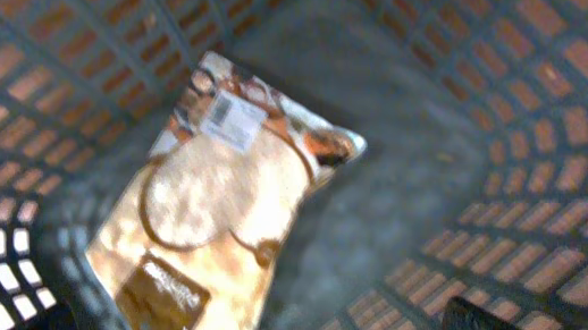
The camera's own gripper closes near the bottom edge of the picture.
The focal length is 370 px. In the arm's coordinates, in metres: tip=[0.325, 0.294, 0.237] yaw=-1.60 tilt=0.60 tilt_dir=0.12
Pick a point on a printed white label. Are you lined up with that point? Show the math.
Printed white label: pixel (234, 117)
Spot straight below the gripper: (286, 265)
Offset right in the image: about -0.043 m
Offset up in the image: about 0.124 m
Image right, in the arm's axes = (cos(yaw), sin(yaw)) = (cos(-1.60), sin(-1.60)) = (-0.029, -1.000)
Image up, in the arm's axes = (-sin(yaw), cos(yaw)) = (1.000, -0.029)
Move = offset right * image right + offset up * image up = -0.043 * (-0.029, -1.000) + 0.124 * (1.000, -0.029) = (0.125, 0.039) m
Goal = tip + move = (0.325, 0.294) + (0.125, 0.039) = (0.450, 0.333) m
Distance to move = sqrt(0.125^2 + 0.039^2) = 0.131 m
Lined up (within 0.02 m)? 0.131 >= 0.02, so no
